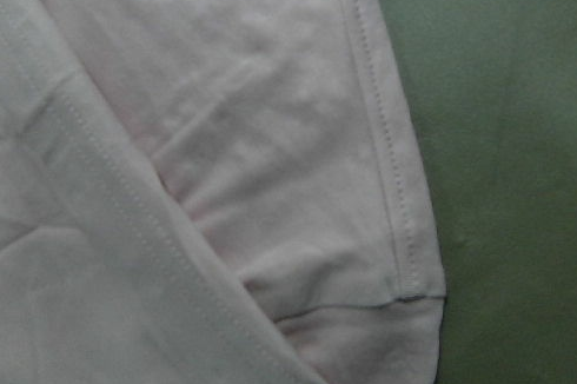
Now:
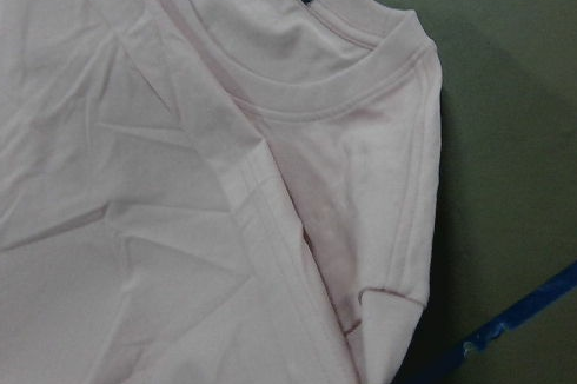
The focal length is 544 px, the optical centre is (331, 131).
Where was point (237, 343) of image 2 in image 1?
out of view
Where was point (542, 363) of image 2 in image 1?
out of view
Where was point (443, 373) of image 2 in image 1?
out of view
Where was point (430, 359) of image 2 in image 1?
out of view
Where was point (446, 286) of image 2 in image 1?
out of view
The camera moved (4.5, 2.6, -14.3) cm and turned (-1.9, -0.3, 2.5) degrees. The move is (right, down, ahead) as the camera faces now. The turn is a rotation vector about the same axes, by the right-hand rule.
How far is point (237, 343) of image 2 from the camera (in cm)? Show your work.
Same point in image 1: out of view, so can't triangulate
Depth by eye ≈ 27.9 cm
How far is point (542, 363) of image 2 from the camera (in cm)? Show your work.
Same point in image 1: out of view, so can't triangulate
Depth by eye ≈ 27.2 cm
